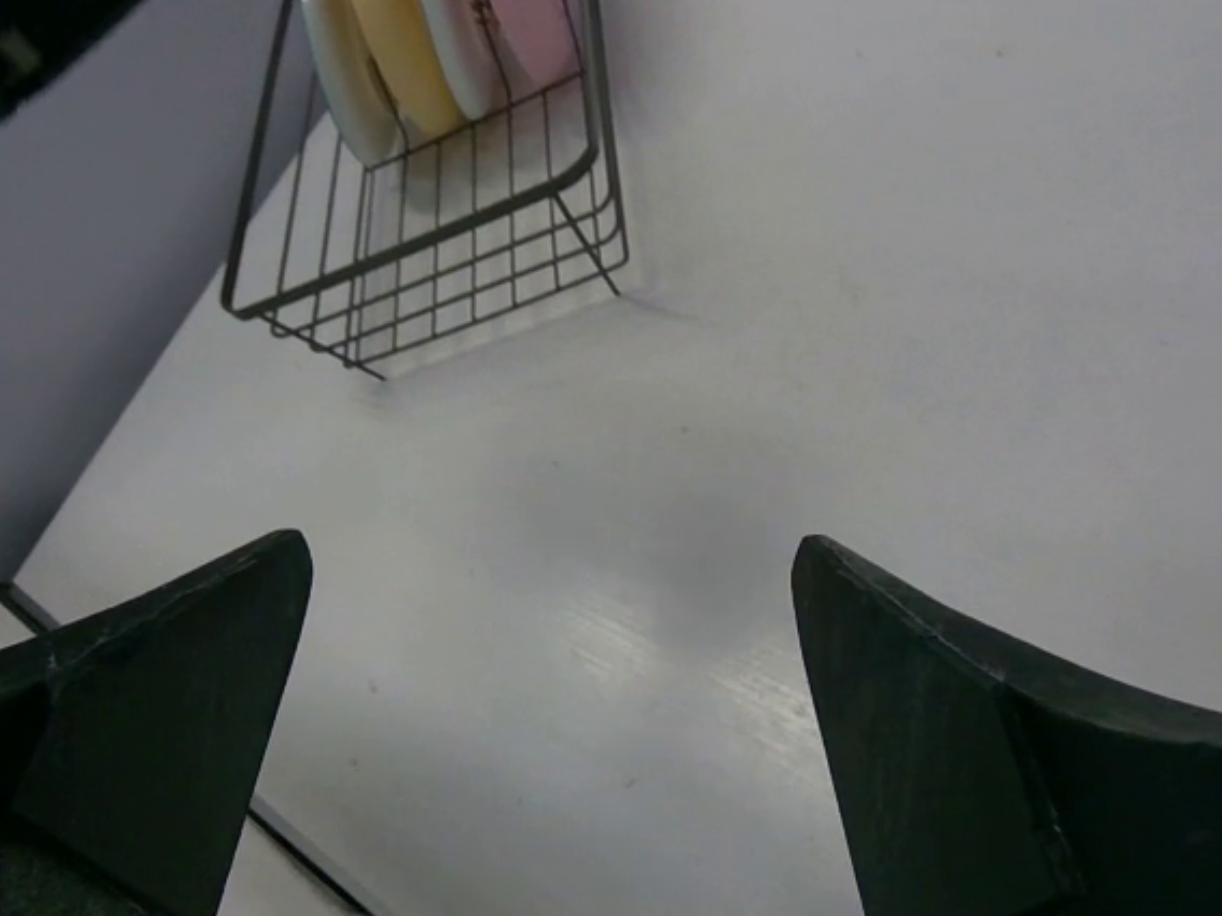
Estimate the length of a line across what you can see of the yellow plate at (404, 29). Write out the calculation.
Real size ≈ 4.0 cm
Edges: (366, 42), (426, 23)
Apparent size = √((426 - 366)² + (42 - 23)²) = 63 px
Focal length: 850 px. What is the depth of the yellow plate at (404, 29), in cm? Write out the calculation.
Depth = focal length · real size / apparent size = 850 · 4.0 / 63 = 54.0 cm
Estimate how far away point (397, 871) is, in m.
0.41
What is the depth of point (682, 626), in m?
0.40
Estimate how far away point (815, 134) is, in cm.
50.5
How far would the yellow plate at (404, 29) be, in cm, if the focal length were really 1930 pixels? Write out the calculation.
Depth = focal length · real size / apparent size = 1930 · 4.0 / 63 = 122.5 cm
